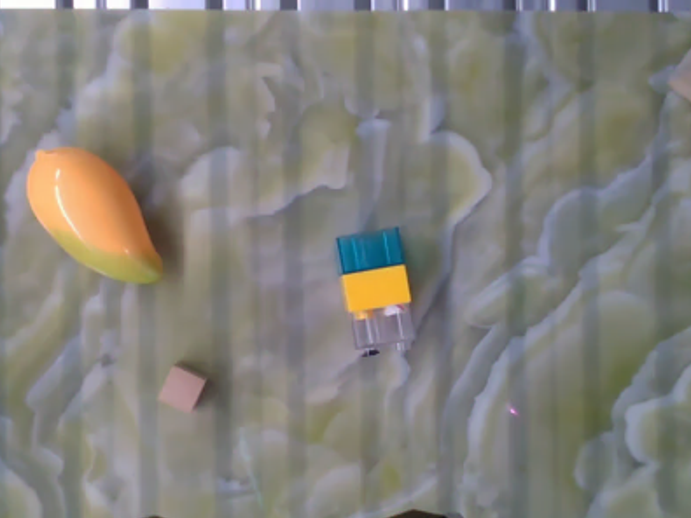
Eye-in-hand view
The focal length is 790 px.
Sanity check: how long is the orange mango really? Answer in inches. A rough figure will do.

~3 in

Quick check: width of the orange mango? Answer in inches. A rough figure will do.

~2 in

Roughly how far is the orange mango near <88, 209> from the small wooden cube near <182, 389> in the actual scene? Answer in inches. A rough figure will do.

~4 in

